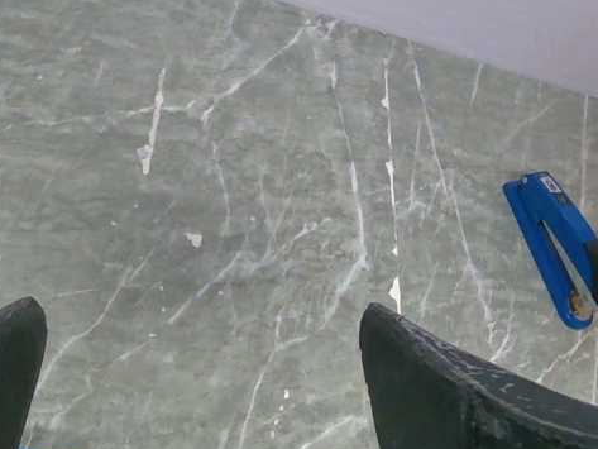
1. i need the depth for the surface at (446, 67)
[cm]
61.6
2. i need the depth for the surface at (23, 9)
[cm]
43.2
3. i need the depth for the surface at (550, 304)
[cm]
54.6
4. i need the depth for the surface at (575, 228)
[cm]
52.9
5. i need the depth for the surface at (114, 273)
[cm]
38.2
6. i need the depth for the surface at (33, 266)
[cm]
36.0
